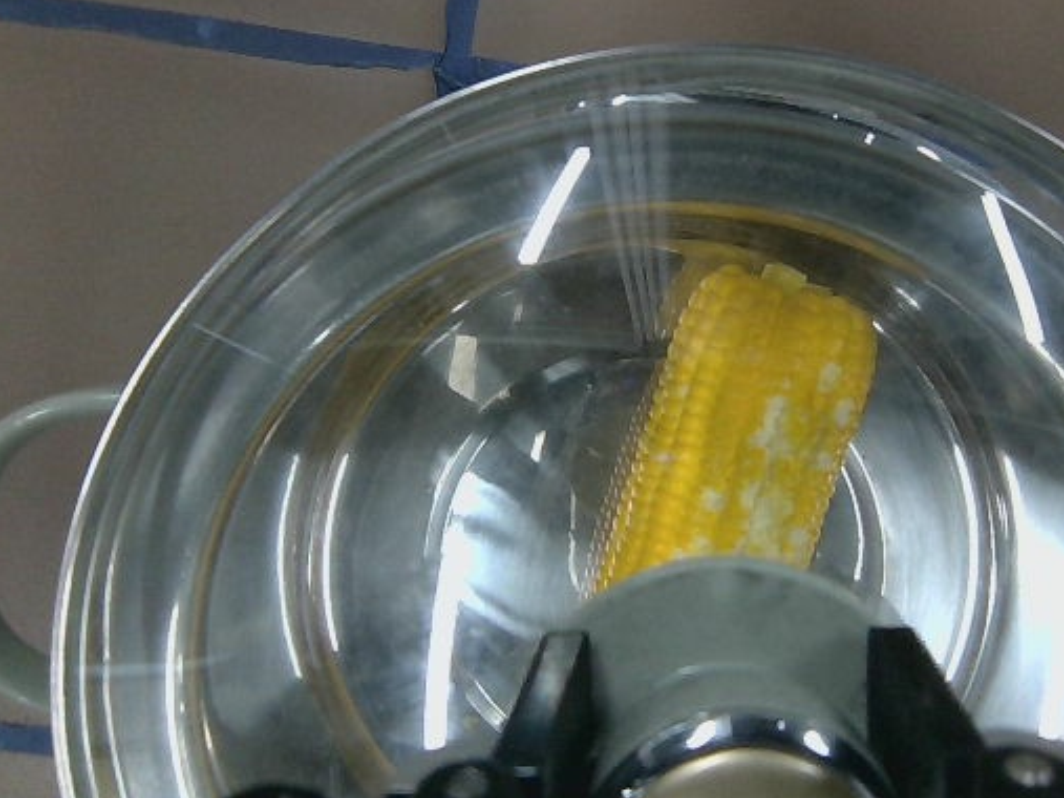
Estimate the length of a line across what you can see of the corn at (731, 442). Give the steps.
Real size ≈ 4.9 cm
Endpoints: (648, 413), (834, 479)
Size in pixels = sqrt((834 - 648)^2 + (479 - 413)^2) = 197 px
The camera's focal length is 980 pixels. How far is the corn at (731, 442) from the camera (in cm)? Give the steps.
Distance from the camera = focal length * real size / size in pixels = 980 * 4.9 / 197 = 24.4 cm
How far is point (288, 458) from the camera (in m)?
0.21
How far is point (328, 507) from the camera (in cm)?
24.4
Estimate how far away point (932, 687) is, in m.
0.13
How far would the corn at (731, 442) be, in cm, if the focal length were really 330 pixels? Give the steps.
Distance from the camera = focal length * real size / size in pixels = 330 * 4.9 / 197 = 8.2 cm
